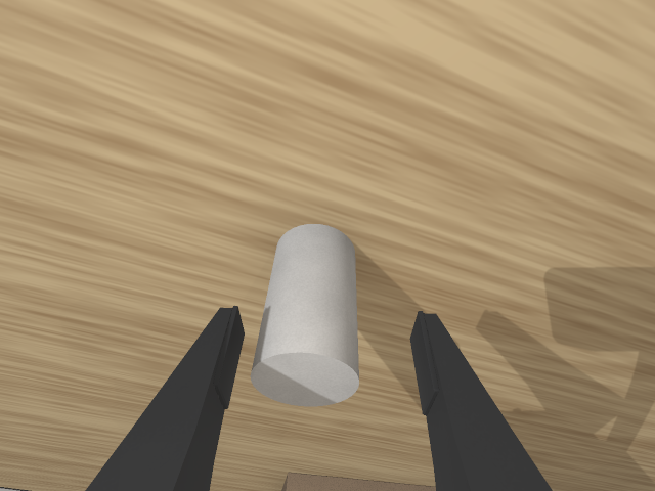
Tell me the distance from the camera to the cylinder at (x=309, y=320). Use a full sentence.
Looking through the camera, the cylinder at (x=309, y=320) is about 13.2 cm away.
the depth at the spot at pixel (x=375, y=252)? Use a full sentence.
The camera is separated from the spot at pixel (x=375, y=252) by 18.5 cm.
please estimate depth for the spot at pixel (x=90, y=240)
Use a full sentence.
From the lens, the spot at pixel (x=90, y=240) is about 18.6 cm away.
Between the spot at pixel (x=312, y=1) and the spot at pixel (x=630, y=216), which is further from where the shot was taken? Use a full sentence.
Of the spot at pixel (x=630, y=216) and the spot at pixel (x=312, y=1), the camera is farther from the spot at pixel (x=630, y=216).
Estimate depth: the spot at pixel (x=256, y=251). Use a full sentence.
The camera is separated from the spot at pixel (x=256, y=251) by 18.7 cm.
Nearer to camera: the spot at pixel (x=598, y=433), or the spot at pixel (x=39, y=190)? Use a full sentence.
Of the spot at pixel (x=598, y=433) and the spot at pixel (x=39, y=190), the shallower in depth is the spot at pixel (x=39, y=190).
